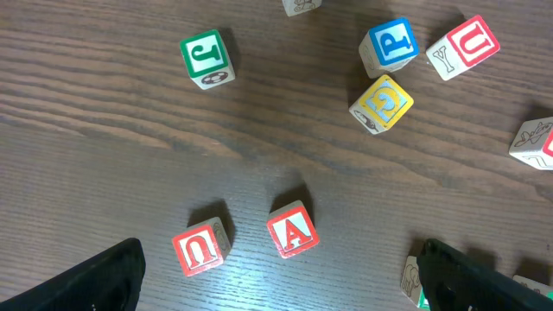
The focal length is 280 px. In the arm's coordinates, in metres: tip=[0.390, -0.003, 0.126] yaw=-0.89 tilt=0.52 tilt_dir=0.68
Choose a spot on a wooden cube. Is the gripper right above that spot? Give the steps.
Wooden cube: at (202, 244)
Spot straight below the gripper: (277, 211)
Error right in the image ≈ -0.053 m
Error up in the image ≈ -0.024 m
Image right, in the arm's axes = (cos(yaw), sin(yaw)) = (cos(-0.89), sin(-0.89)) = (0.629, -0.777)
Image up, in the arm's axes = (-sin(yaw), cos(yaw)) = (0.777, 0.629)
Move = error right * image right + error up * image up = -0.053 * (0.629, -0.777) + (-0.024) * (0.777, 0.629) = (-0.052, 0.026) m
Target = tip + move = (0.390, -0.003) + (-0.052, 0.026) = (0.338, 0.023) m
Length of the move = sqrt((-0.052)^2 + 0.026^2) = 0.058 m
Lined up (within 0.02 m)? 0.058 >= 0.02, so no
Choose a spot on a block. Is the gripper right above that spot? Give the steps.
Block: at (469, 43)
Spot straight below the gripper: (277, 211)
Error right in the image ≈ 0.138 m
Error up in the image ≈ 0.121 m
Image right, in the arm's axes = (cos(yaw), sin(yaw)) = (cos(-0.89), sin(-0.89)) = (0.629, -0.777)
Image up, in the arm's axes = (-sin(yaw), cos(yaw)) = (0.777, 0.629)
Move = error right * image right + error up * image up = 0.138 * (0.629, -0.777) + 0.121 * (0.777, 0.629) = (0.181, -0.031) m
Target = tip + move = (0.390, -0.003) + (0.181, -0.031) = (0.571, -0.034) m
Length of the move = sqrt(0.181^2 + (-0.031)^2) = 0.184 m
Lined up (within 0.02 m)? 0.184 >= 0.02, so no
